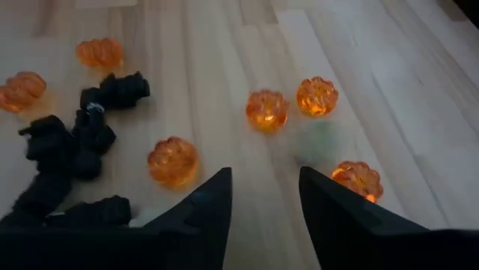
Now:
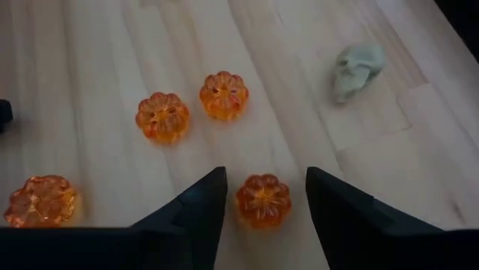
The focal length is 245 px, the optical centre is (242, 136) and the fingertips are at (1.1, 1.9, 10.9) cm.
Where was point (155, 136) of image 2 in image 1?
[260, 124]
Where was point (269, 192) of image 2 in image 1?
[363, 178]
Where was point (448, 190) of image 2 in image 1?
out of view
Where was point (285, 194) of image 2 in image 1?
[377, 182]
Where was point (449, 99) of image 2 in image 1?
out of view
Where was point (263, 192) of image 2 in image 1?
[357, 177]
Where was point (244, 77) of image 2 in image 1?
[333, 83]
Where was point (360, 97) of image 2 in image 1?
[430, 110]
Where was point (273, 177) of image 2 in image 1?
[366, 165]
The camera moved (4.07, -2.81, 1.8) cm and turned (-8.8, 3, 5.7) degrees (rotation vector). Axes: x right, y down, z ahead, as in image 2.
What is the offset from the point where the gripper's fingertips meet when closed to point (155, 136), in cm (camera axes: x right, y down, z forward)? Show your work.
In image 1: (260, 124)
Lens distortion: small
Without the rotation = (260, 124) rotated by (8.8, -3, -5.7) degrees = (244, 85)
Parallax in x = 244 - 155 = 89 px
Pixels from centre = 244 - 242 = 2 px
Depth = (focal length × move right - pixels from centre × move ahead) / parallax = (245 × 4.07 - 2 × 1.8) / 89 = (997.15 - 3.6) / 89 = 993.55 / 89 = 11.2 cm
Right of the camera = (x - centre x) × depth / focal length = (155 - 242) × 11.2 / 245 = -4.0 cm
Down from the camera = (y - centre y) × depth / focal length = (136 - 136) × 11.2 / 245 = 0.0 cm
From the fingertips = (right, down, depth) - fingertips = (-4.0, 0.0, 11.2) - (1.1, 1.9, 10.9) = (-5.1, -1.9, 0.3) cm
Is that point where the fingertips would close? no
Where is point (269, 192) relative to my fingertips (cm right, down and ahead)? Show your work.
In image 1: (363, 178)
Lens distortion: small
Without the rotation = (363, 178) rotated by (8.8, -3, -5.7) degrees = (348, 128)
Parallax in x = 348 - 269 = 79 px
Pixels from centre = 348 - 242 = 106 px
Depth = (focal length × move right - pixels from centre × move ahead) / parallax = (245 × 4.07 - 106 × 1.8) / 79 = (997.15 - 190.8) / 79 = 806.35 / 79 = 10.2 cm
Right of the camera = (x - centre x) × depth / focal length = (269 - 242) × 10.2 / 245 = 1.1 cm
Down from the camera = (y - centre y) × depth / focal length = (192 - 136) × 10.2 / 245 = 2.3 cm
From the fingertips = (right, down, depth) - fingertips = (1.1, 2.3, 10.2) - (1.1, 1.9, 10.9) = (0.0, 0.4, -0.7) cm
Is that point where the fingertips would close? yes
